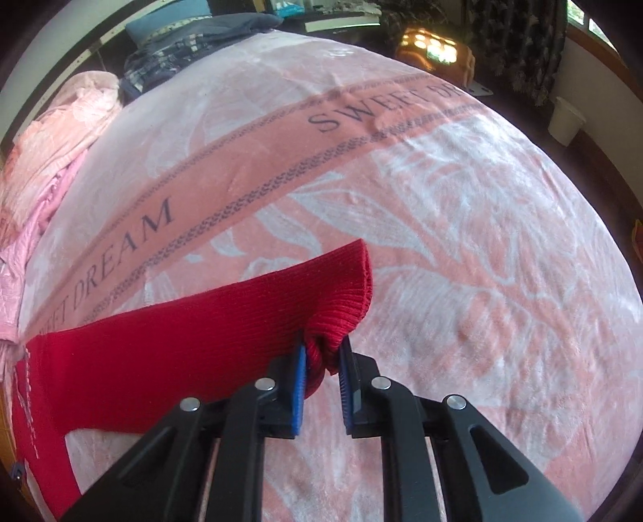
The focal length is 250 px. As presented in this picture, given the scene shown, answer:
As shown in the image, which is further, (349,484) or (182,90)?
(182,90)

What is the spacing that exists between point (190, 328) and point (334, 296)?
0.276 ft

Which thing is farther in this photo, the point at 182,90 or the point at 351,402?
the point at 182,90

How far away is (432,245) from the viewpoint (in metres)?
0.15

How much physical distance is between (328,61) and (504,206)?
0.37 meters

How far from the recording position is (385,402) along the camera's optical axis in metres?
0.07

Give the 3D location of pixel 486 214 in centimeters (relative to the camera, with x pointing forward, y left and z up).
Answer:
(15.8, -12.9, 4.7)

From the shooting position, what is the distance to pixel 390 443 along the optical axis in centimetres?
4.9

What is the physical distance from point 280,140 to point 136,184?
0.22 meters

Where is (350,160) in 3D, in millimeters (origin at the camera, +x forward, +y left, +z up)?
(194, -24, 97)

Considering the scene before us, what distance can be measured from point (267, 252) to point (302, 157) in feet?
0.32

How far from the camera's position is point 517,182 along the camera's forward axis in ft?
0.54

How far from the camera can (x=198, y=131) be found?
266 millimetres

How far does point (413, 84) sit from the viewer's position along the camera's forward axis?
242 millimetres

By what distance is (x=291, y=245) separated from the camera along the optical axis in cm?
16.9

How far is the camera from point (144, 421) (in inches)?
4.37

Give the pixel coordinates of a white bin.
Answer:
[566, 119]

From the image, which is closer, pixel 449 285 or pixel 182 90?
pixel 449 285
